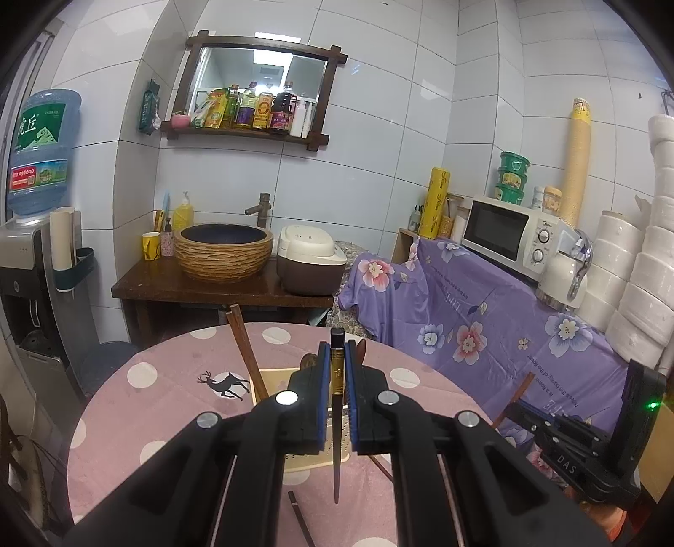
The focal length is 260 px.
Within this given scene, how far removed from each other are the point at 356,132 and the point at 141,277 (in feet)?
3.72

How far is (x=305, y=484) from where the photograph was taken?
278 mm

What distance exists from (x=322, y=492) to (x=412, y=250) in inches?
43.22

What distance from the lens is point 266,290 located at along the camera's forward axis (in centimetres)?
83.7

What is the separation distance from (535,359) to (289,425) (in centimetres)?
81.0

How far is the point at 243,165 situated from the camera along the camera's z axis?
1.02 m

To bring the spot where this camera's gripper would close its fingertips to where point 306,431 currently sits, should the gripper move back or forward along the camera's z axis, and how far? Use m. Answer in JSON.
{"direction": "back", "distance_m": 0.065}

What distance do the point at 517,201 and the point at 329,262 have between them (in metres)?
0.85

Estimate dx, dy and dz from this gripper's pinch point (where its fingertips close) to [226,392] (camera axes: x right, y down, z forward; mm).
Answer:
(-202, 165, 278)

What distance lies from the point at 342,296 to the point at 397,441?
848 mm

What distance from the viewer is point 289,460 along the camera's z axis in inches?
11.20

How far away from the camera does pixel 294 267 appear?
788 mm

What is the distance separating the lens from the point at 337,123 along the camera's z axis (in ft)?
3.50

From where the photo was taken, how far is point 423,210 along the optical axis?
120.7 centimetres

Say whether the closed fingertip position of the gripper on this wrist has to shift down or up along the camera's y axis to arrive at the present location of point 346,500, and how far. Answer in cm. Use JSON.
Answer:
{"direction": "down", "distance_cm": 26.4}

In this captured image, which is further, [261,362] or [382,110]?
[382,110]

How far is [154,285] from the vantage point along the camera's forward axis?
70.4cm

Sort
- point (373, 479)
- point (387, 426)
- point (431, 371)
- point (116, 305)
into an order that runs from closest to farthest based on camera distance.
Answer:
1. point (387, 426)
2. point (373, 479)
3. point (431, 371)
4. point (116, 305)

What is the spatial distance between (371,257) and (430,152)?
802mm

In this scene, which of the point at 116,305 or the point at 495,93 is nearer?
the point at 116,305

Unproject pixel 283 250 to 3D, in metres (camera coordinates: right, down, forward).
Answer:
(-0.169, -0.102, 0.795)

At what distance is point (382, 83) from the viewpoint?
1026mm

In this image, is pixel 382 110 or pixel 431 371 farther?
pixel 382 110

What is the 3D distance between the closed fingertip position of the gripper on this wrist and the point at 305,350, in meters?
0.47

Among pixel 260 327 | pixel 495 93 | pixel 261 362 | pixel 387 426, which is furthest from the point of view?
pixel 495 93

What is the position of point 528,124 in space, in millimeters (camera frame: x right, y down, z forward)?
(1043, -867, 912)

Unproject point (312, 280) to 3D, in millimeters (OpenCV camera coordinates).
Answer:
(-81, -7, 817)
